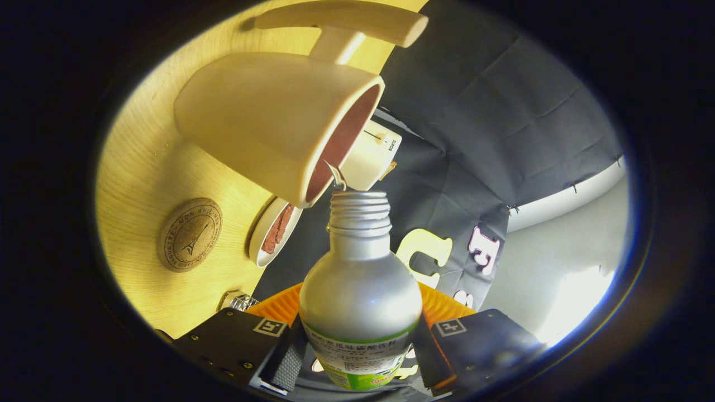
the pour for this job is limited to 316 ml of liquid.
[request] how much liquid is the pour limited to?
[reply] the pour is limited to 316 ml.
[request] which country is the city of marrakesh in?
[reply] marrakesh is in morocco.
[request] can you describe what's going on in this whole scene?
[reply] a cream mug with a reddish inside is tipped over the open neck of a silver metal bottle, which sits between the gripper's fingers. there's a light wood surface with a round brown disc on the left, and black fabric with big pale letters behind. a bright light shows on the right side.
[request] is the bottle located at column 360, row 296 nearer to camera compared to the cup located at column 268, row 123
Answer yes or no.
[reply] No
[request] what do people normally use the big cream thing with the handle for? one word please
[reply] drinking
[request] Is the spot at pixel column 307, row 326 further back in the scene than the spot at pixel column 481, row 228? Answer yes or no.
[reply] No
[request] What's the spatial distance between the spot at pixel column 491, row 228 and the cup located at column 268, row 123? Tell me briefly.
[reply] ~1340 mm
[request] In this picture, how far from the camera is the spot at pixel column 401, row 291? Tell me briefly.
[reply] Roughly 76 mm from the viewpoint.
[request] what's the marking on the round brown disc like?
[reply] dark tower-like shape inside a ring
